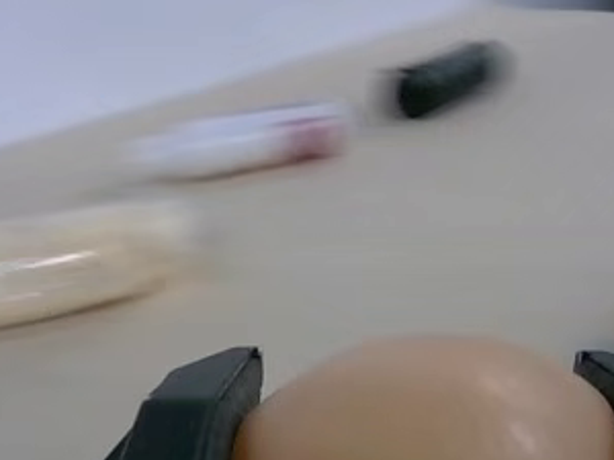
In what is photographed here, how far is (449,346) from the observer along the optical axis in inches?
3.38

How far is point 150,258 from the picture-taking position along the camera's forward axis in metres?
0.382

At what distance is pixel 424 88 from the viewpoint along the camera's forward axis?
0.567 metres

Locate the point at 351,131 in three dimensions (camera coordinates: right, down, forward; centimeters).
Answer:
(3.3, -7.1, 60.6)

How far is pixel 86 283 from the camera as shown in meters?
0.379

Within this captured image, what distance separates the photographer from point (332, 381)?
84 mm

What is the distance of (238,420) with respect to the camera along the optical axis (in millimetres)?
86

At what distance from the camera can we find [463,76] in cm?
59.1

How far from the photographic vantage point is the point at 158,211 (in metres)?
0.402

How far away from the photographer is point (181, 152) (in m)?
0.507

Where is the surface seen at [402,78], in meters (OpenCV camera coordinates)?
(0.066, -0.104, 0.571)

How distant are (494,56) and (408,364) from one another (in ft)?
1.884

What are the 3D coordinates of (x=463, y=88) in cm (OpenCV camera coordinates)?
(11.5, -10.3, 60.1)
